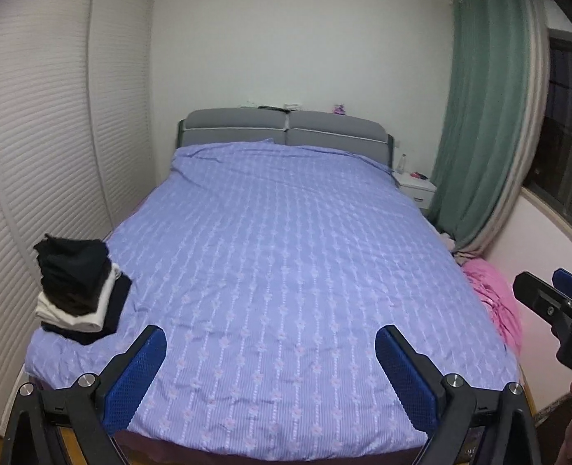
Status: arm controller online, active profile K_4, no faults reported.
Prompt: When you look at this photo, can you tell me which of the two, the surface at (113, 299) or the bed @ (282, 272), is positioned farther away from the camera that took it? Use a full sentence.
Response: Of the surface at (113, 299) and the bed @ (282, 272), the camera is farther from the bed @ (282, 272).

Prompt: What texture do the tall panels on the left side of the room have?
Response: Horizontal ridges or ripples

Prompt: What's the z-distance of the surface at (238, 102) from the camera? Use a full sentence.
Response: From the look of it, the surface at (238, 102) is 2.21 m from the camera.

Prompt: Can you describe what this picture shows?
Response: A bedroom with a large bed under a bluish-purple cover, a stack of folded dark and white fabric on its left side, a green curtain on the right, and black and blue gripper parts in the foreground.

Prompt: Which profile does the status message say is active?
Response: The active profile is K_4.

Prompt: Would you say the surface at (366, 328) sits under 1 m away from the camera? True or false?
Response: True

